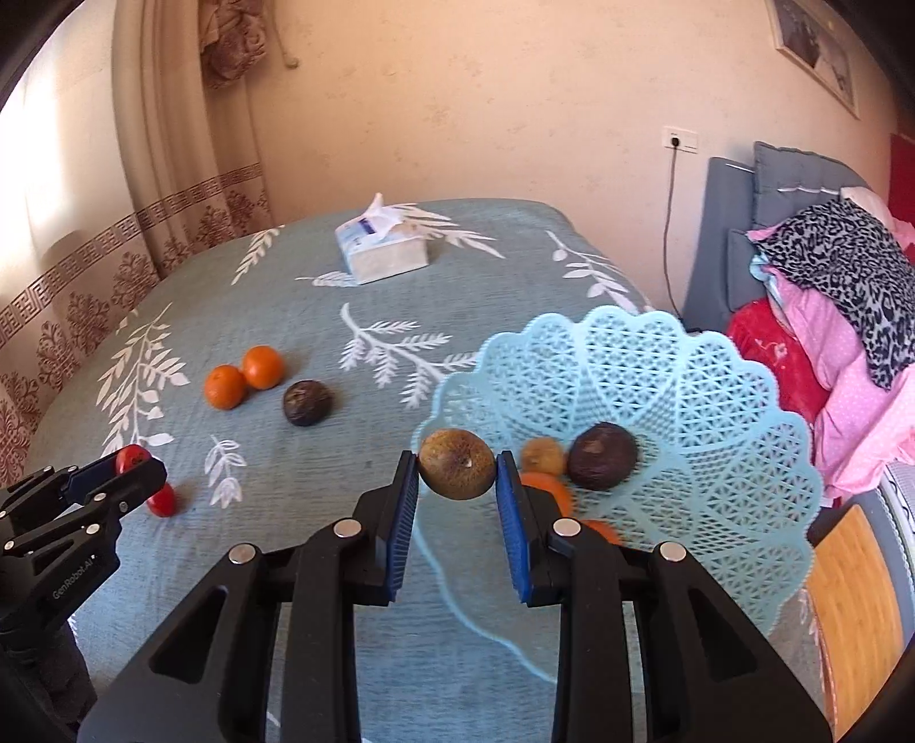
The distance between the lens and the blue basket is 18.0 centimetres.
Width-wise, the brown fruit comes in at 2.5 centimetres.
